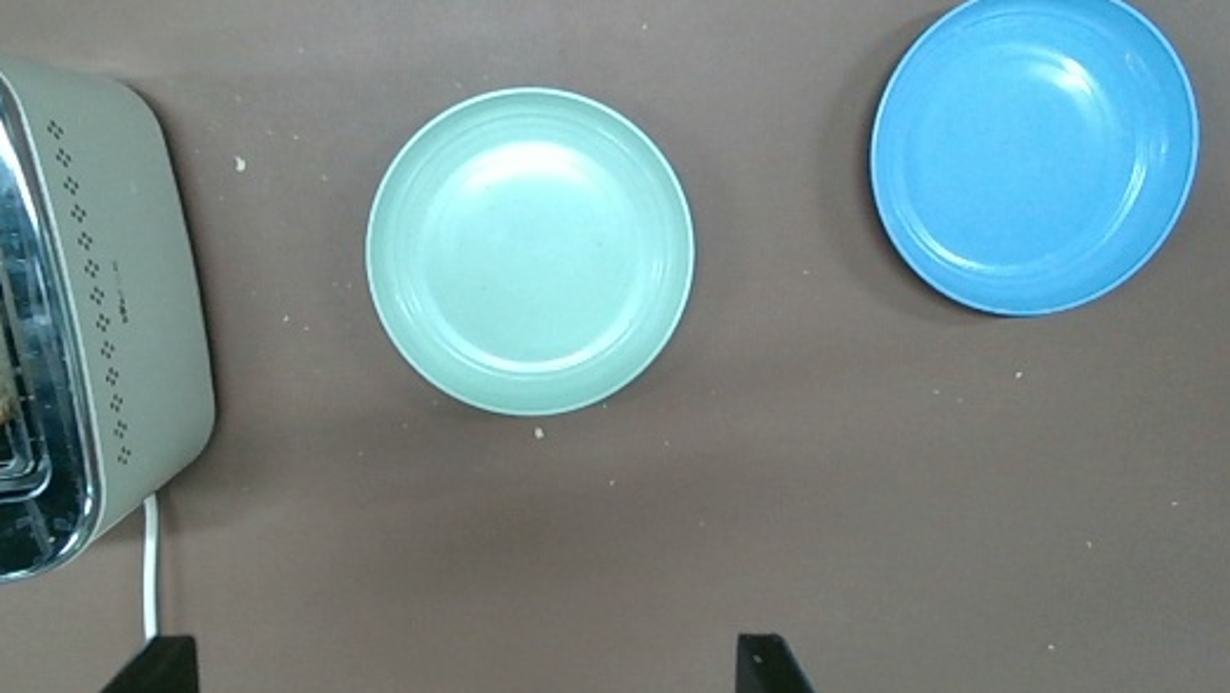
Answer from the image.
To reach the blue plate @ (1035, 116) from the image centre, should the gripper move away from or towards the image's left edge?
(a) towards
(b) away from
=> (b)
After a horizontal flip of this frame, like a selfie preview, where would the toaster @ (57, 159) appear: right or left?
(a) right
(b) left
=> (a)
